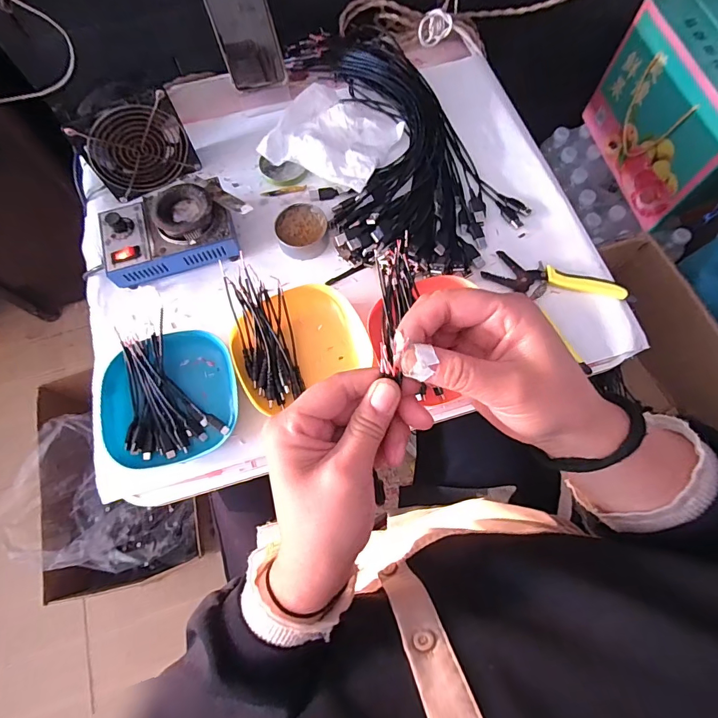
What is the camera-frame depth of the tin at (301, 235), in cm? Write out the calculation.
Edge pixels: (301, 203), (301, 260)
True size across the view ≈ 7.1 cm
Apparent size = 260 - 203 = 57 px
Focal length ≈ 420 px
Depth = focal length · true size / apparent size = 420 · 7.1 / 57 = 52.3 cm
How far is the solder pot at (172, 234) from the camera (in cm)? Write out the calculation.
Edge pixels: (102, 247), (246, 206)
True size across the view ≈ 18.2 cm
Apparent size = √((246 - 102)² + (247 - 206)²) = 150 px
Depth = focal length · true size / apparent size = 420 · 18.2 / 150 = 51.0 cm
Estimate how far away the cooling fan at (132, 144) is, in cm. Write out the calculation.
Edge pixels: (88, 164), (180, 120)
True size across the view ≈ 12.5 cm
Apparent size = √((180 - 88)² + (164 - 120)²) = 102 px
Depth = focal length · true size / apparent size = 420 · 12.5 / 102 = 51.5 cm
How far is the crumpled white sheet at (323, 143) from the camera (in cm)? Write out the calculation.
Edge pixels: (291, 101), (393, 161)
True size across the view ≈ 15.8 cm
Apparent size = √((393 - 291)² + (161 - 101)²) = 118 px
Depth = focal length · true size / apparent size = 420 · 15.8 / 118 = 56.2 cm
